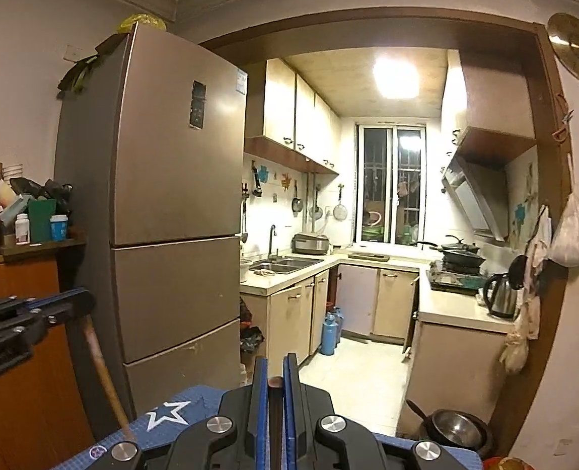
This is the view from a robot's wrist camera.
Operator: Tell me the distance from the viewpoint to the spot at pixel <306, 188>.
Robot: Somewhere near 3425 millimeters.
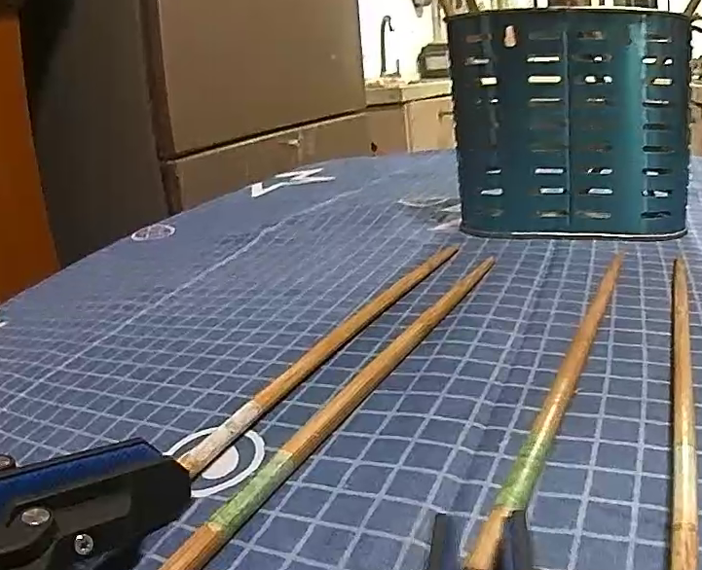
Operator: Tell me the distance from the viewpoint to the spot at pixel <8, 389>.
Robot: Somewhere near 263 millimeters.
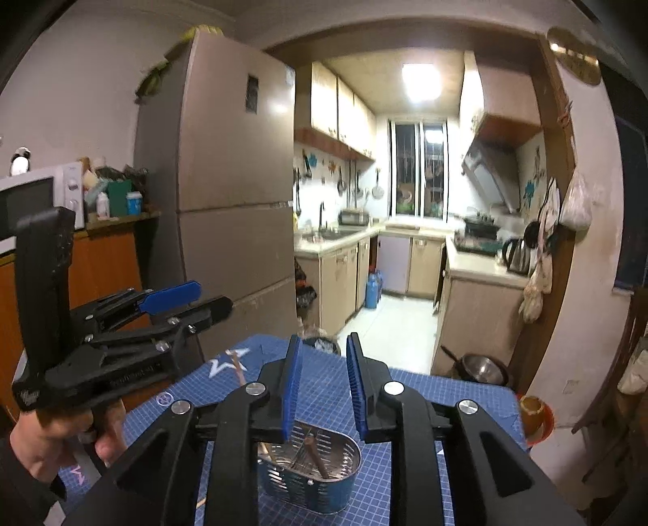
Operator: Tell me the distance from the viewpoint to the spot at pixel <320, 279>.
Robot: Somewhere near 1636 millimeters.
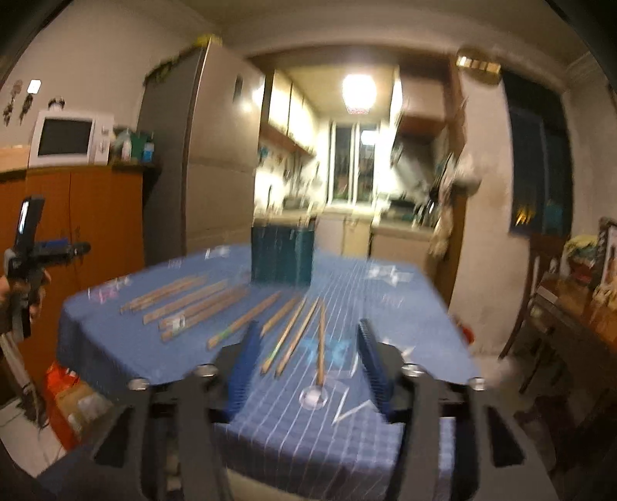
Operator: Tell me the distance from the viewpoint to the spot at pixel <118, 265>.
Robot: Somewhere near 849 millimeters.
